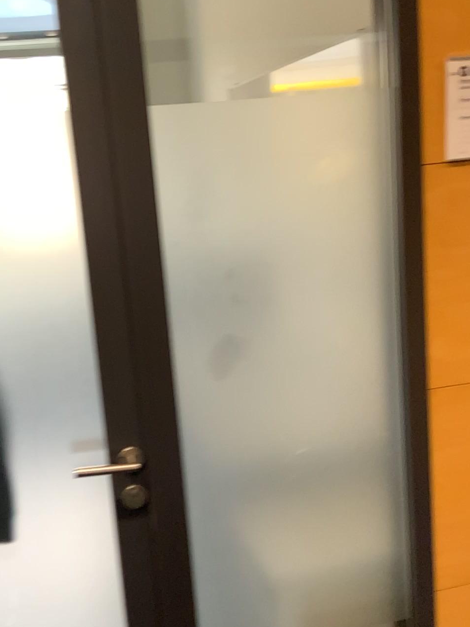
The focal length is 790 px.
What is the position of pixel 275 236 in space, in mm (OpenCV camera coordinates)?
(85, -163, 1668)

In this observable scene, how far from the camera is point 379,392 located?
1.80 meters

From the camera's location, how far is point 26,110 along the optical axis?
151 centimetres

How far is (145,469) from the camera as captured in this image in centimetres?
164

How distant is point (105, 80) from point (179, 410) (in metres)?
0.69

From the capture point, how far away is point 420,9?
1.66 meters

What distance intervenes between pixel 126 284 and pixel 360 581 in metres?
0.98

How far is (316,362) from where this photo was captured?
1742mm

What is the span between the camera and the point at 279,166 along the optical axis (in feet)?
5.41

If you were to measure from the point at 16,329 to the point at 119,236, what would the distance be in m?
0.28

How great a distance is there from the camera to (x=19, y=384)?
5.21 ft

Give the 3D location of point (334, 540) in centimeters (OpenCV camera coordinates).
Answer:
(23, 53, 186)

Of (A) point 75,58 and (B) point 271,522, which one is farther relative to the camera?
(B) point 271,522

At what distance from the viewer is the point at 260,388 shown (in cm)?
172

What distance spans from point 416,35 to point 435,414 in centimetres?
83

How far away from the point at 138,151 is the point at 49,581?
3.05 feet

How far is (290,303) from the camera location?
1.70 metres

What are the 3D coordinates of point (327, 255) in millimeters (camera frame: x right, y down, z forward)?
(199, -127, 1710)

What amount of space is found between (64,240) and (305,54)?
2126 mm
